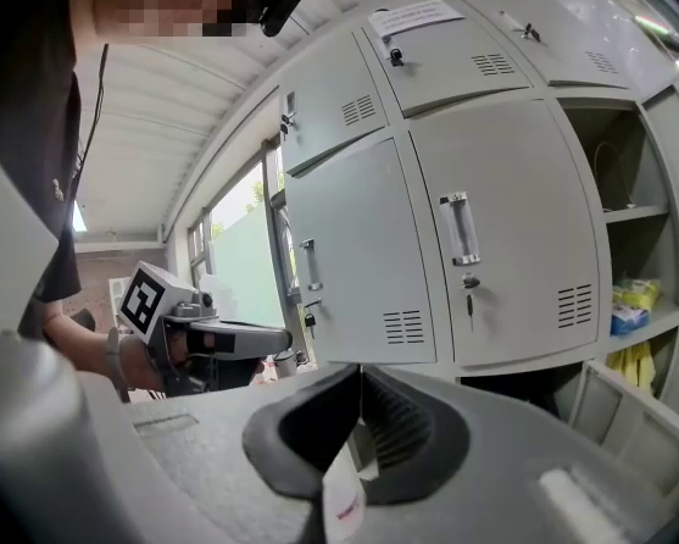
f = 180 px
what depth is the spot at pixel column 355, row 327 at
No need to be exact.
36 cm
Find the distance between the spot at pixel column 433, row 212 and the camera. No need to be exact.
27 cm
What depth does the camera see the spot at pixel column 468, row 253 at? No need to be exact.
23 cm
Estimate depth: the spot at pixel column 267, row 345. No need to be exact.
16 cm
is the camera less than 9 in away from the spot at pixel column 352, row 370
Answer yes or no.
yes
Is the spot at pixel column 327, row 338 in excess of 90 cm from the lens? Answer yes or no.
no
